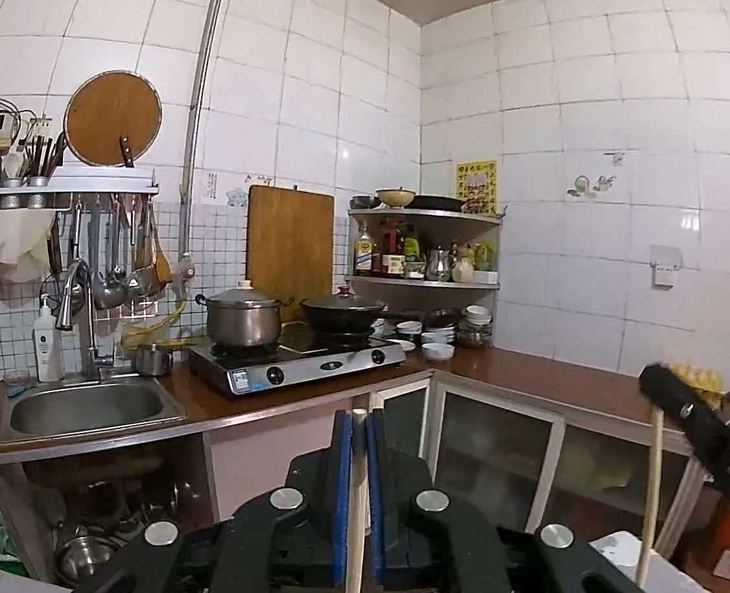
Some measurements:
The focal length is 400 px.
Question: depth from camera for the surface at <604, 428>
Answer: 102.0 cm

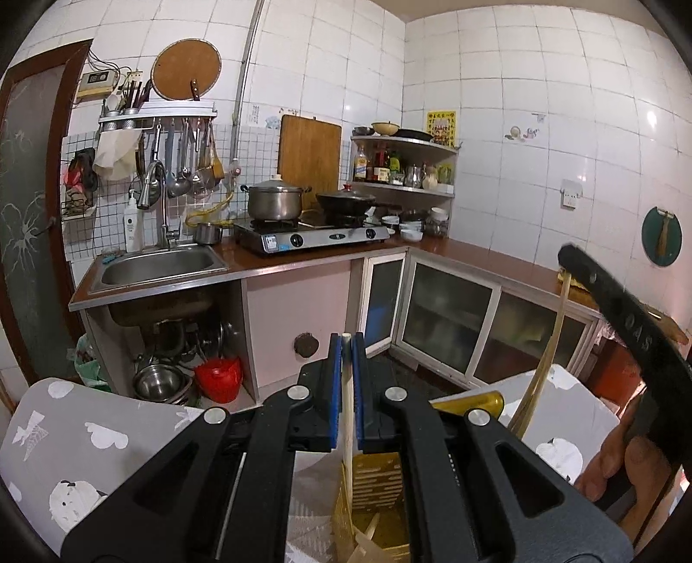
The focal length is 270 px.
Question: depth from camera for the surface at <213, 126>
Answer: 106.5 cm

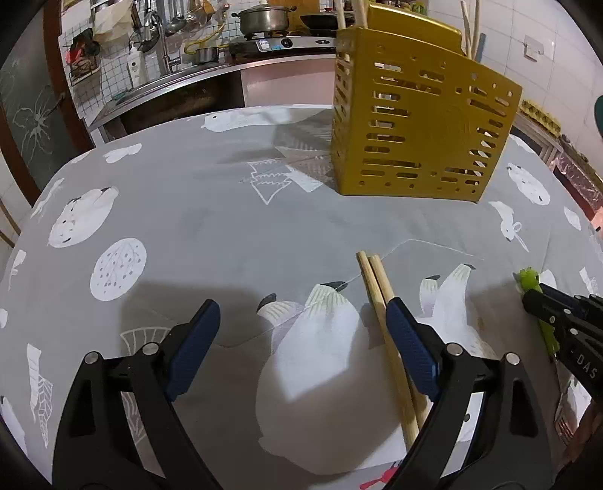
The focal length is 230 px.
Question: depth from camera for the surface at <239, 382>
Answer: 10.0 cm

